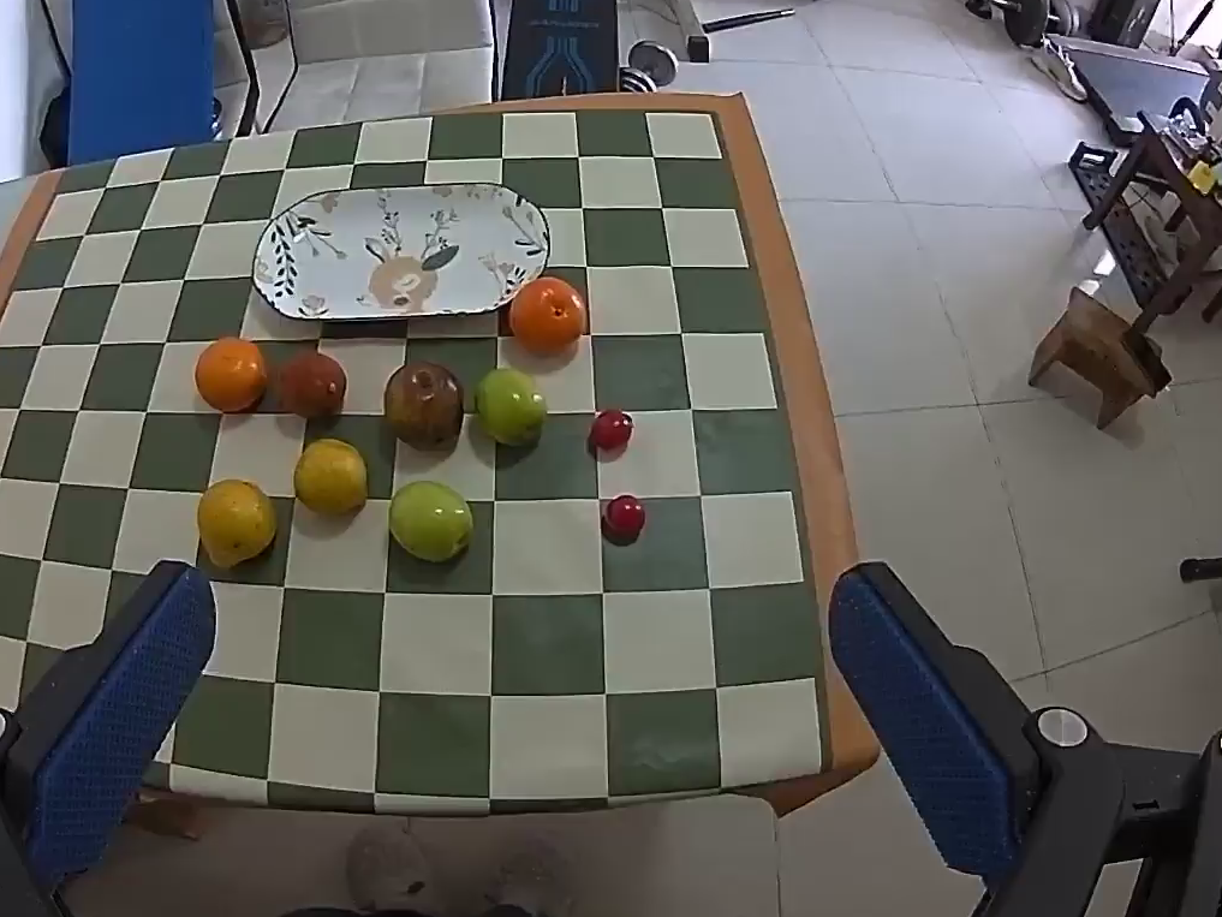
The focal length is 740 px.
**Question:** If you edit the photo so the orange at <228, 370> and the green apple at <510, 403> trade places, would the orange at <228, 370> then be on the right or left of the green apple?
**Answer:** right

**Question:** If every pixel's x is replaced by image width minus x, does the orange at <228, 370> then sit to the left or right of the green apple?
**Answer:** right

